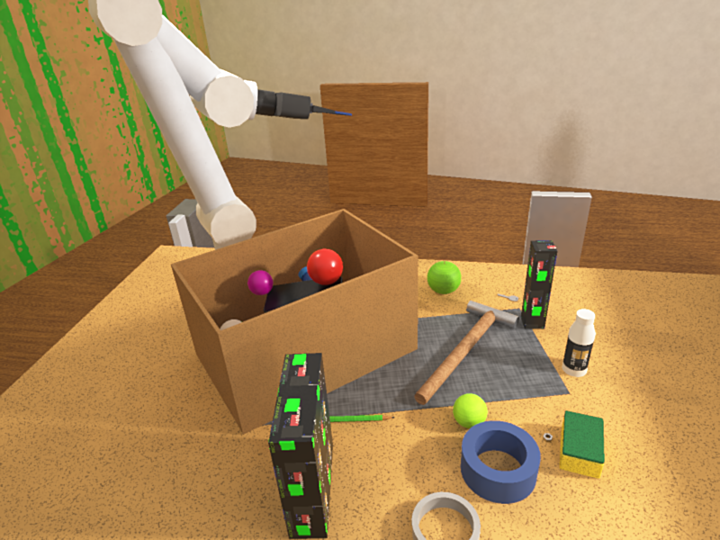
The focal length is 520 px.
the hammer at (464, 346) range from camera - 1026 millimetres.
the box at (538, 283) range from camera - 1038 millimetres.
the pencil at (359, 418) range from camera - 904 millimetres.
